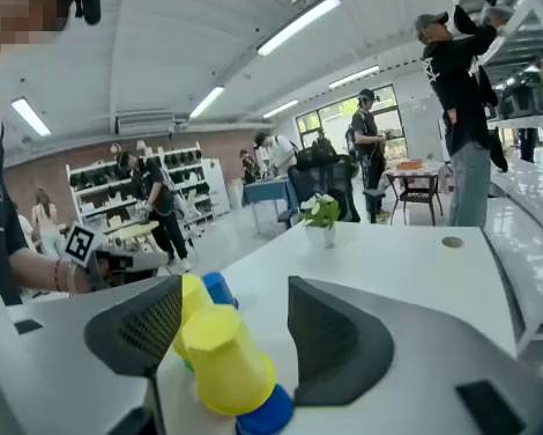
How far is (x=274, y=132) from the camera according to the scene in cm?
512.0

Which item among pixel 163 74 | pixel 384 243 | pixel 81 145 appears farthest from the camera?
pixel 81 145

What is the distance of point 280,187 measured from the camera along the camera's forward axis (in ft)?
7.009

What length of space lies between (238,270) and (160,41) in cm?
267.1

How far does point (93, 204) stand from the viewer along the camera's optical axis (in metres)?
2.380

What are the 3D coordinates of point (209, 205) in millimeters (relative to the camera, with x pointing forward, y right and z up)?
(4108, -1510, 280)

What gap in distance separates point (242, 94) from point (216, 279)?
4468 millimetres

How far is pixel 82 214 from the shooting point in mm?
2146

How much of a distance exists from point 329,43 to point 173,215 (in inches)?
148.76

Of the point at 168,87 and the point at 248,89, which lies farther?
the point at 248,89

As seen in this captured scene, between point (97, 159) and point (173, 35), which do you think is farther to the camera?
point (97, 159)

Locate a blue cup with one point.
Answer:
[267, 419]

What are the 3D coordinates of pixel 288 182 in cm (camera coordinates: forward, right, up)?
(207.8, 20.6, 41.4)

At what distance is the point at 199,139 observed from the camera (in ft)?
13.696

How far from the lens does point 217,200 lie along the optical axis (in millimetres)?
4315

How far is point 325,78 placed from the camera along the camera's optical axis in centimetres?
326.4

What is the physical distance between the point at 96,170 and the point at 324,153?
152.42 inches

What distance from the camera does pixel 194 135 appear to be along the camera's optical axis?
4081 millimetres
